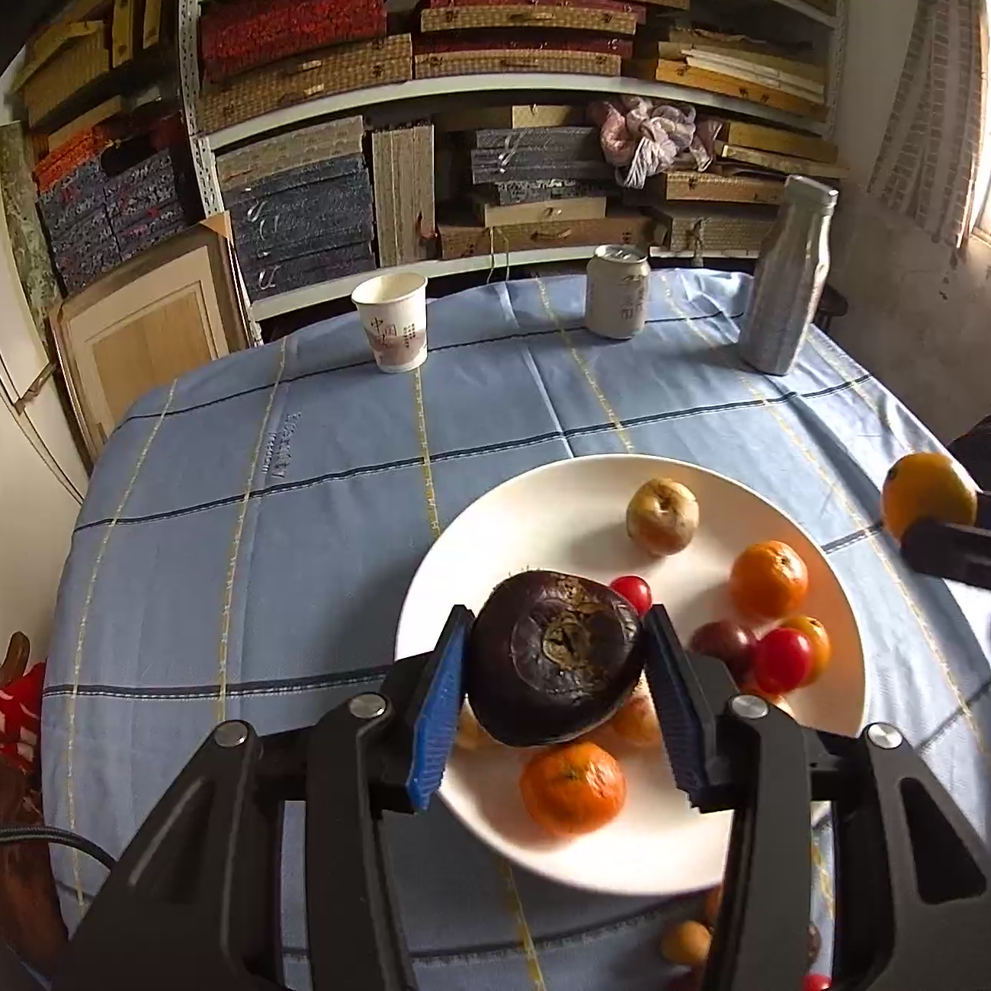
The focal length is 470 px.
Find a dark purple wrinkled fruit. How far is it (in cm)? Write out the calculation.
Position in the image: (556, 656)
Edges: (466, 654), (641, 665)
Size in pixels = sqrt((641 - 466)**2 + (665 - 654)**2) = 175 px
True size ~ 4.1 cm
Distance from the camera = focal length * true size / size in pixels = 470 * 4.1 / 175 = 11.0 cm
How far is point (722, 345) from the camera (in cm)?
48.1
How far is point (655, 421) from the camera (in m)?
0.39
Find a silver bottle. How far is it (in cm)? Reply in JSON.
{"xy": [789, 275], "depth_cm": 37.6}
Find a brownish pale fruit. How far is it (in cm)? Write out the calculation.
Position in the image: (663, 517)
Edges: (646, 550), (679, 483)
Size in pixels = sqrt((679 - 646)**2 + (550 - 483)**2) = 75 px
True size ~ 4.5 cm
Distance from the camera = focal length * true size / size in pixels = 470 * 4.5 / 75 = 28.2 cm
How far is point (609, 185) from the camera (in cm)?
110.5
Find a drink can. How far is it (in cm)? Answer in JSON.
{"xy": [617, 294], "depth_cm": 43.2}
